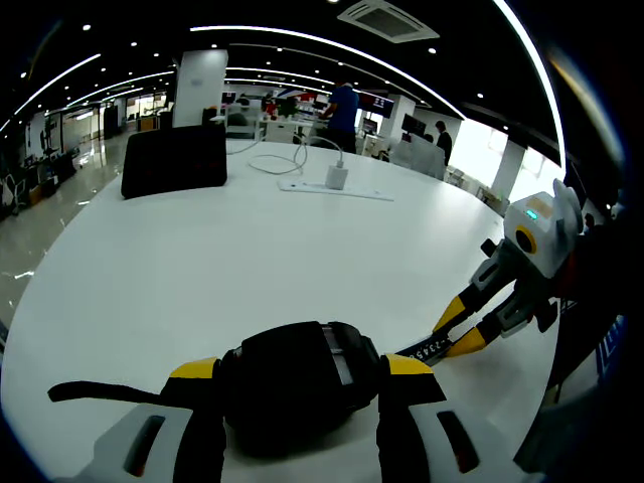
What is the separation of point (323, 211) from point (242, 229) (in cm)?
15.3

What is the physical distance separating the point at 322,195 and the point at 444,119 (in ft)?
22.565

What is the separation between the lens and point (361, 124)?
11.359 feet

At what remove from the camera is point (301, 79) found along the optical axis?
4824mm

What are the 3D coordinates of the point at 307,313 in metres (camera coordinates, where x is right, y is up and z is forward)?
(-0.002, -0.054, 0.194)

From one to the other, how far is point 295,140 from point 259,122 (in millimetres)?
710

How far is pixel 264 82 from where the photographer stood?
4.771 metres

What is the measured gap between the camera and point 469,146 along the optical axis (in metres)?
3.959

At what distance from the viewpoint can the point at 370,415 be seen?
4.88 inches

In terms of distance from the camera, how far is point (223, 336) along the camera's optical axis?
0.156 m

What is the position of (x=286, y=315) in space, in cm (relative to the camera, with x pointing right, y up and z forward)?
(-2.1, -5.4, 18.7)

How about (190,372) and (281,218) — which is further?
(281,218)

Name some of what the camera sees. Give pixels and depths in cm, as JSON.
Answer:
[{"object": "case", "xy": [293, 387], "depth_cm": 6.4}]

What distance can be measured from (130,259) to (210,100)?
5.341 meters

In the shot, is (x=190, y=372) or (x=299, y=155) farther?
(x=299, y=155)

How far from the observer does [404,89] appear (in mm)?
4041

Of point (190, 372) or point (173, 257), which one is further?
point (173, 257)

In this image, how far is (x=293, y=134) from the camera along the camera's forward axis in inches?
113.10
